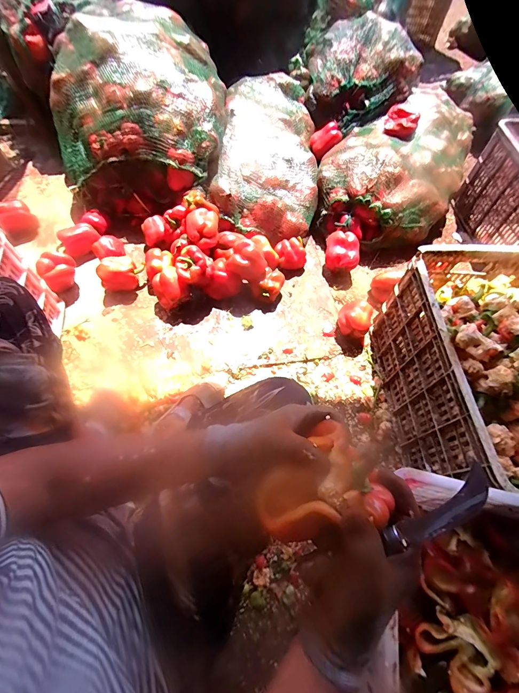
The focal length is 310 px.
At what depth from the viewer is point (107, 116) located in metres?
0.911

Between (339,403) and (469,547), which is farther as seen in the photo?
(339,403)

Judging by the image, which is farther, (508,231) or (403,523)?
(508,231)

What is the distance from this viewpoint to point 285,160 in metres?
1.049

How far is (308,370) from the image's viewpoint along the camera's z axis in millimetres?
865

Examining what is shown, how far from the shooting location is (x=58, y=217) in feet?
3.700

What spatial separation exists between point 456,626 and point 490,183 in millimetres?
1283

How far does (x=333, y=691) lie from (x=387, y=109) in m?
1.562

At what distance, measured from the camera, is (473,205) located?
1.173 metres

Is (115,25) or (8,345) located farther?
(115,25)

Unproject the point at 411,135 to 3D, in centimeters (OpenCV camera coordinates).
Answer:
(54.4, -75.1, 110.6)

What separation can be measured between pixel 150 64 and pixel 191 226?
0.501m

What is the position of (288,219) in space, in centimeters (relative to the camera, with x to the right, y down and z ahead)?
(9.3, -41.4, 101.1)

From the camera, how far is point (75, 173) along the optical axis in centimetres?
99.6

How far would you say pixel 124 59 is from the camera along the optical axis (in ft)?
2.959

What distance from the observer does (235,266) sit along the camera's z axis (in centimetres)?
86.0

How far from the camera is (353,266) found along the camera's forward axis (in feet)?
3.263

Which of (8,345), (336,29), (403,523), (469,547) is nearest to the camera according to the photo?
(403,523)

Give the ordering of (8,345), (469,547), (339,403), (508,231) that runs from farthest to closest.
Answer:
1. (508,231)
2. (339,403)
3. (469,547)
4. (8,345)

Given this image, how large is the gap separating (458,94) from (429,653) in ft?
6.913

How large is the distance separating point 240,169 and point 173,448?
0.977m

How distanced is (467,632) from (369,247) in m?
0.976

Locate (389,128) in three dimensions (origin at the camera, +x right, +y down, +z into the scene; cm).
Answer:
(45.4, -76.0, 108.2)
